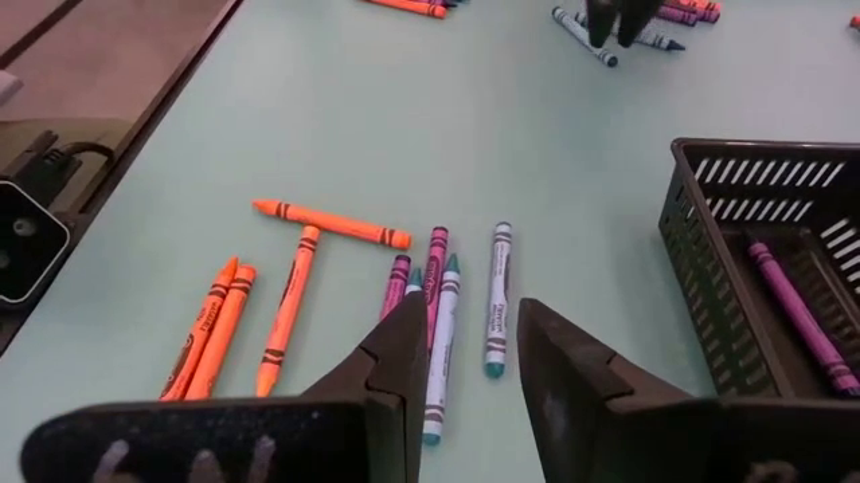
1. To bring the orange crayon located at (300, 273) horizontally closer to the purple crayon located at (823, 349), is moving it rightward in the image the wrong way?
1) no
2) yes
1)
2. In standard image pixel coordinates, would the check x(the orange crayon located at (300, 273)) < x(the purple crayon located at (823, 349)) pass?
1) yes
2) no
1)
